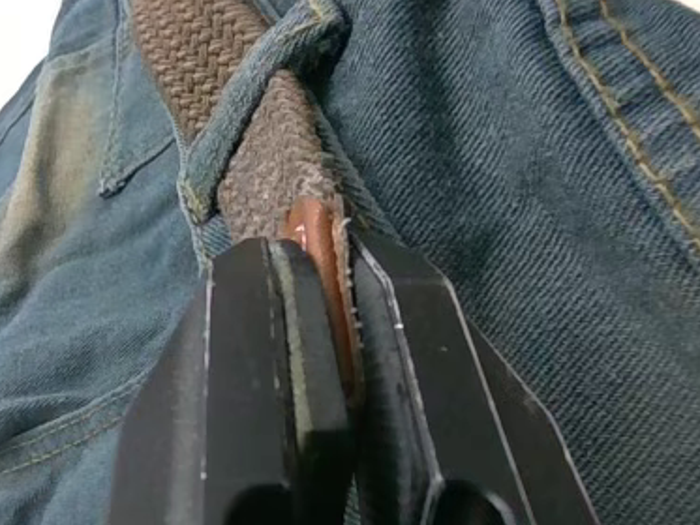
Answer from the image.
Can you tell how far the surface at (139, 171) is from the camera?
[1] 9.4 inches [2] 45.4 inches [3] 4.3 inches [4] 20.7 inches
Answer:
[1] 9.4 inches
From this vantage point, how far off is the surface at (64, 242)?
[1] 10.1 inches [2] 4.8 inches [3] 21.0 inches
Answer:
[1] 10.1 inches
Estimate the distance from the camera to the surface at (560, 464).
[1] 2.5 inches [2] 1.4 inches [3] 4.4 inches [4] 7.7 inches
Answer:
[1] 2.5 inches
In this image, is the surface at (295, 374) over 1 inch away from the camera?
[1] Yes [2] No
Answer:
[1] Yes
Now determine: the surface at (291, 407) or the surface at (226, 147), which is farther from the camera?
[1] the surface at (226, 147) [2] the surface at (291, 407)
Answer:
[1] the surface at (226, 147)
I'd like the distance from the camera to the surface at (239, 359).
[1] 2.6 inches [2] 1.3 inches [3] 0.6 inches
Answer:
[1] 2.6 inches
